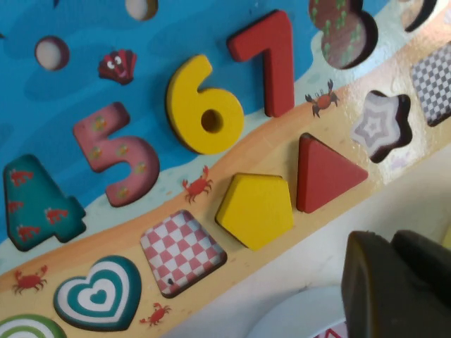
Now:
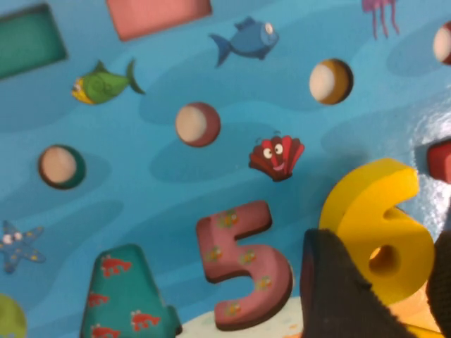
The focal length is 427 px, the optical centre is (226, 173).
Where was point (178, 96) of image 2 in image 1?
[31, 35]
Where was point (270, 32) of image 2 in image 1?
out of view
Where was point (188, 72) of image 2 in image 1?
[33, 15]
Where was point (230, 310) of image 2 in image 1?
[119, 191]
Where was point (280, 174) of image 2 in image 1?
[124, 79]
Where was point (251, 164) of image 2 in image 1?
[100, 75]
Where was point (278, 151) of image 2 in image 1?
[118, 62]
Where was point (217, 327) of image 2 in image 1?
[112, 206]
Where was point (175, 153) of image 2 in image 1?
[41, 78]
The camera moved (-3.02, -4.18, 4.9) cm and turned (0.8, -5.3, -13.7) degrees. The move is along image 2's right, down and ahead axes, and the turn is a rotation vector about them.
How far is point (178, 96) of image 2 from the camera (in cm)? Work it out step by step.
In image 1: (31, 35)
Lens distortion: small
With the camera's turn undone = (31, 35) rotated by (-0.8, 5.3, 13.7) degrees = (113, 10)
Parallax in y = 10 - 96 = -86 px
Pixels from centre = 10 - 173 = -163 px
Depth = (focal length * move down - pixels from centre * move ahead) / parallax = (427 * (-4.18) - (-163) * 4.9) / (-86) = (-1784.86 - (-798.7)) / (-86) = -986.16 / (-86) = 11.5 cm
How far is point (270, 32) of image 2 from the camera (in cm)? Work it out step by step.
In image 1: out of view, so can't triangulate
Depth ~ 11.6 cm
